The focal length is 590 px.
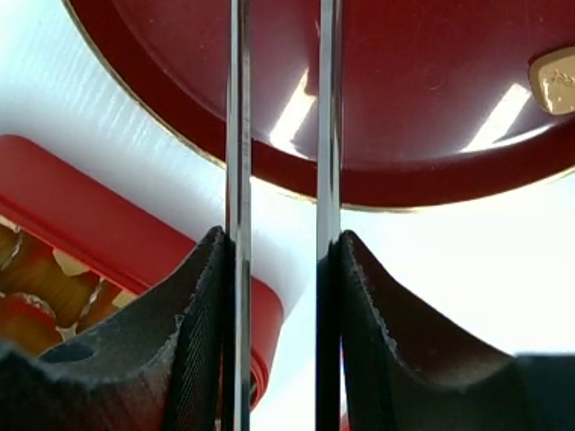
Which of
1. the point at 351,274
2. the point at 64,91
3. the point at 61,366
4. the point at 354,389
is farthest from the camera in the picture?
the point at 64,91

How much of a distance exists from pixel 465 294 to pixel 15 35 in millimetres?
255

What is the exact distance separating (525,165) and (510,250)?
0.175 ft

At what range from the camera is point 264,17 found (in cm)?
25.5

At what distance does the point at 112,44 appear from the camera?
0.254 metres

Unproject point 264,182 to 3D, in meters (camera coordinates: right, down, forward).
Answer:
(-0.010, -0.015, 0.264)

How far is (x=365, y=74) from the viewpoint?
0.852 feet

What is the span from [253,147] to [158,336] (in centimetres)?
19.7

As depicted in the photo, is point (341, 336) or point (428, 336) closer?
point (428, 336)

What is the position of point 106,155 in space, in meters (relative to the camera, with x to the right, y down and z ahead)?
(-0.091, -0.031, 0.297)

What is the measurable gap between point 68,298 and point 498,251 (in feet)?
0.696

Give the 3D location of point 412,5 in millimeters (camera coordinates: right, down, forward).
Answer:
(53, -90, 246)

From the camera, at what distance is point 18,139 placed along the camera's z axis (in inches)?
11.57

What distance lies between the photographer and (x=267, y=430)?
357 millimetres

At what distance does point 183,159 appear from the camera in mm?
293

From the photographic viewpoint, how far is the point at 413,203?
262 millimetres

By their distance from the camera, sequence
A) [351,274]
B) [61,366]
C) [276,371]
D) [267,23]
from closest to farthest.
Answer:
[61,366] < [351,274] < [267,23] < [276,371]

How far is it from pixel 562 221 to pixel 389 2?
133 mm

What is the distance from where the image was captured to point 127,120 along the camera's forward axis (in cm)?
28.8

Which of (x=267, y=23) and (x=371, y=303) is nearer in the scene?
(x=371, y=303)

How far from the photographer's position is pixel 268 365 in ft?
0.912

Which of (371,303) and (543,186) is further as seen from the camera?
(543,186)

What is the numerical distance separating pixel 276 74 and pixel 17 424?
0.783 feet
